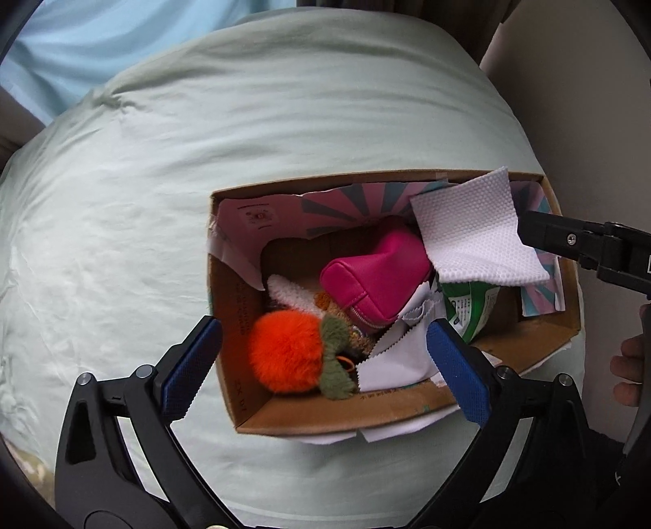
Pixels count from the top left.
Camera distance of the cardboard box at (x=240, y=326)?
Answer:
About 7 inches from the camera.
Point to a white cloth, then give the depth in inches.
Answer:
(x=395, y=362), 7 inches
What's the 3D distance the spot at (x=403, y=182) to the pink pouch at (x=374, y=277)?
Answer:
3 inches
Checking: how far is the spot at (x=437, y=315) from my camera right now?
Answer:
It's roughly 7 inches from the lens.
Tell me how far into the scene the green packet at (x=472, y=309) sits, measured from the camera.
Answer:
Approximately 6 inches.
